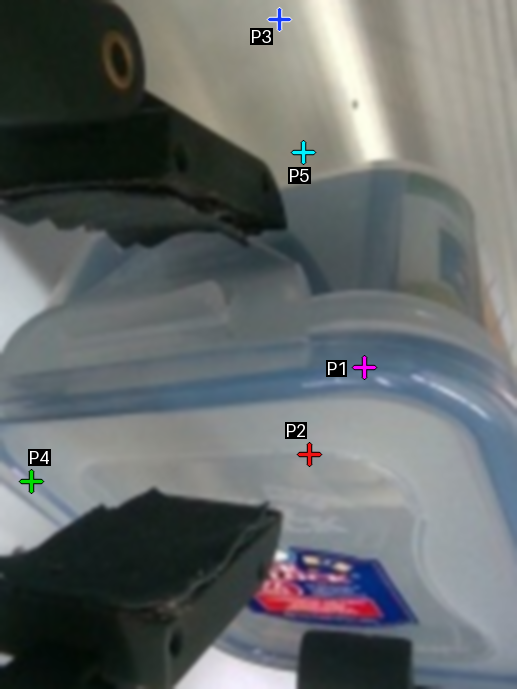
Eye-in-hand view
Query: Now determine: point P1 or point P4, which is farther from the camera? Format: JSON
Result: {"answer": "point P4"}
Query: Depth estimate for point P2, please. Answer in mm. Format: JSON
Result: {"answer_mm": 98}
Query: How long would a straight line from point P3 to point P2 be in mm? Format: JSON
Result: {"answer_mm": 131}
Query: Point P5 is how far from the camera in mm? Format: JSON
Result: {"answer_mm": 202}
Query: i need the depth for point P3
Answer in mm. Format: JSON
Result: {"answer_mm": 175}
